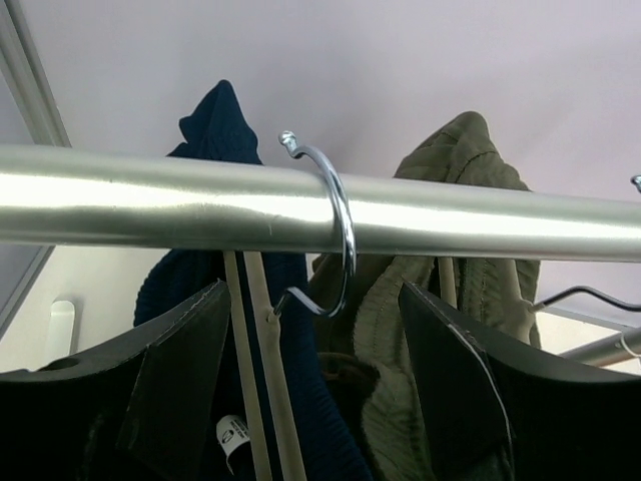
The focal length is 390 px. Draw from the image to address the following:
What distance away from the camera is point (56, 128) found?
0.523 meters

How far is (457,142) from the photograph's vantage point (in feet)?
0.889

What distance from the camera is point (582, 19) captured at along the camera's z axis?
0.353 m

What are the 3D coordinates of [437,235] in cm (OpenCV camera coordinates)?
(3.0, -0.2, 10.1)

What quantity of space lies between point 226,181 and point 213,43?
390 millimetres

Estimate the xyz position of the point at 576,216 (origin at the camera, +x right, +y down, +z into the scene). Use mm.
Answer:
(75, -8, 114)

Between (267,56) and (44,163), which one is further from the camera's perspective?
(267,56)

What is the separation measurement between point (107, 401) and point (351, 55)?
412 millimetres

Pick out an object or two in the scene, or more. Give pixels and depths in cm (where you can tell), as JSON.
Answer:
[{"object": "shorts", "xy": [456, 160], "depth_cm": 26.2}, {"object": "bar", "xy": [150, 205], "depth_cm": 7.8}, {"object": "chrome hanger hook", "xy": [345, 226]}]

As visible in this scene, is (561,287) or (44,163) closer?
(44,163)

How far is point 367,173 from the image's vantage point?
1.784 feet

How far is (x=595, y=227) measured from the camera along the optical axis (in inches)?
4.54

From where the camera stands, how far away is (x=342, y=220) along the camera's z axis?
0.090 meters

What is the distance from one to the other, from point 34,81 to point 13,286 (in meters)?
0.284

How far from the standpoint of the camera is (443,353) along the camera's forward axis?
10.3 cm

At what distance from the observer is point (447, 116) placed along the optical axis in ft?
1.487

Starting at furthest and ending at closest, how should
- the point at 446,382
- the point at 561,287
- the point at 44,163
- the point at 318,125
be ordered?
the point at 561,287 > the point at 318,125 > the point at 446,382 > the point at 44,163

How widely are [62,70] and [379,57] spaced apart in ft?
1.214
